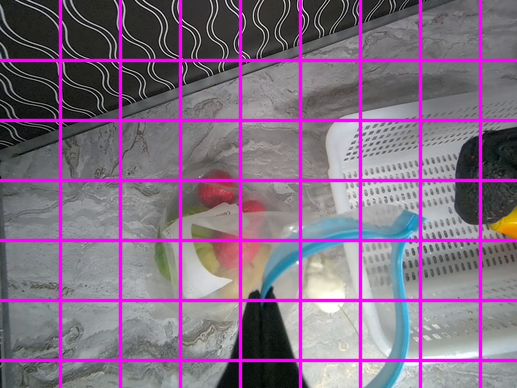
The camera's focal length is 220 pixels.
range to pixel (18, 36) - 283 mm.
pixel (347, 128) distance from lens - 276 mm.
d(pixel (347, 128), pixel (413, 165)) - 168 mm.
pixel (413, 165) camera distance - 355 mm.
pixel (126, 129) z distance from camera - 402 mm.
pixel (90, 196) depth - 383 mm.
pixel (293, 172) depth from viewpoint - 371 mm.
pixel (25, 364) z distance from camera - 342 mm.
